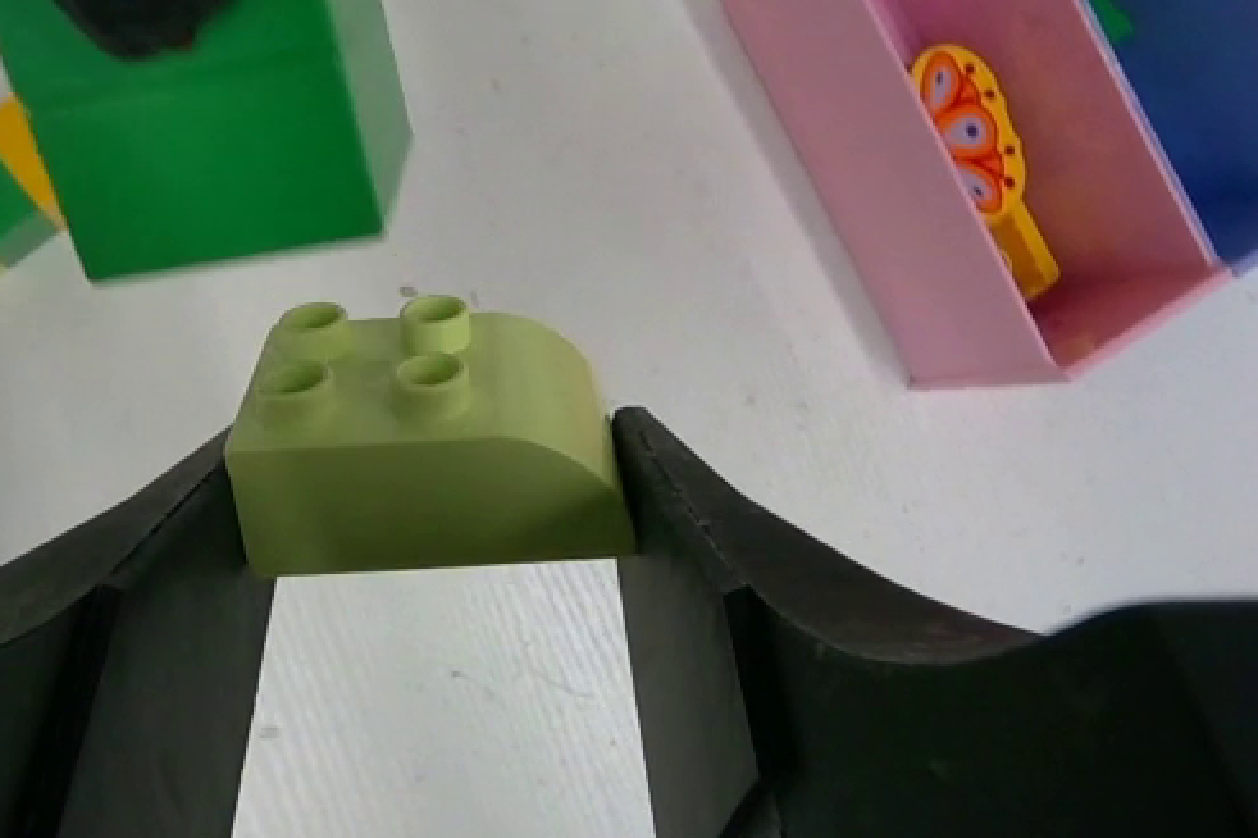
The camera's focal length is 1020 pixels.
**To pick up the light green curved lego located at column 436, row 436, how wide is it across (centimetres)?**
4.8 cm.

